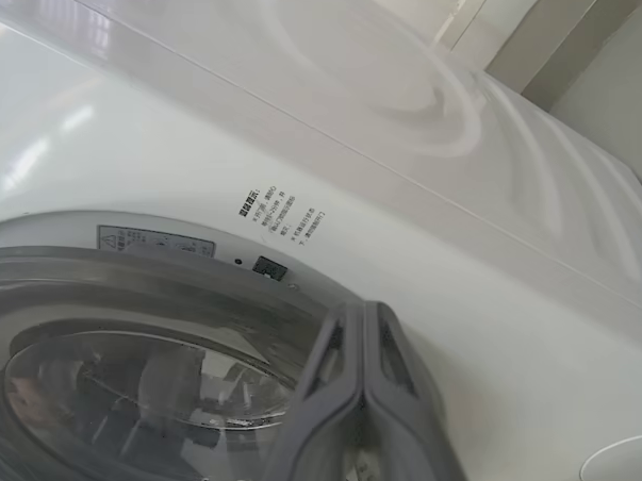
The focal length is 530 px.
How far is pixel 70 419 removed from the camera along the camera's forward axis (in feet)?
1.712

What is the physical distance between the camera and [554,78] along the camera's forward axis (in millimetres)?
932

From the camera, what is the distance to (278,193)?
28.9 centimetres

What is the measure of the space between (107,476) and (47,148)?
390 mm

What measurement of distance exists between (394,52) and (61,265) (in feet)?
1.143

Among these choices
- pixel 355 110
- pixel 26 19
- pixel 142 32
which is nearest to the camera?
pixel 26 19

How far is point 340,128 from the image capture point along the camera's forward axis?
0.341 m

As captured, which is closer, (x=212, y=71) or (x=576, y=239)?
(x=212, y=71)

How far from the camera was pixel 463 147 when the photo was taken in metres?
0.425

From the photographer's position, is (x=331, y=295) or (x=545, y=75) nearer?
(x=331, y=295)

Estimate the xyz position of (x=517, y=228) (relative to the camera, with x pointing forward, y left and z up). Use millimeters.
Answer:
(375, -141, 9)

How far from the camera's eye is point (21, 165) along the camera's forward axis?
0.299 metres

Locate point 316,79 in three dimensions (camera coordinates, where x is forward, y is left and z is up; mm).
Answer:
(372, 4, 114)

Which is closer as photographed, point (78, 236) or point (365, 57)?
point (78, 236)

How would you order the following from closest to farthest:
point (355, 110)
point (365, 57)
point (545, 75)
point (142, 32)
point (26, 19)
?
point (26, 19) < point (142, 32) < point (355, 110) < point (365, 57) < point (545, 75)

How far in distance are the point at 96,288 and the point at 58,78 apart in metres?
0.113

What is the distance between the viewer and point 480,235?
0.339 metres

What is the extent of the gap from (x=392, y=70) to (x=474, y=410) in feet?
0.953

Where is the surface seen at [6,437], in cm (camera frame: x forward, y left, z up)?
(48.0, 28.1, -17.7)

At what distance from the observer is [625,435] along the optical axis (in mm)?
409

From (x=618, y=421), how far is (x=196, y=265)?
0.337m

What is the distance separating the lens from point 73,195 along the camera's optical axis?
306 mm

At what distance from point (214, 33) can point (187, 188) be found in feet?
0.387
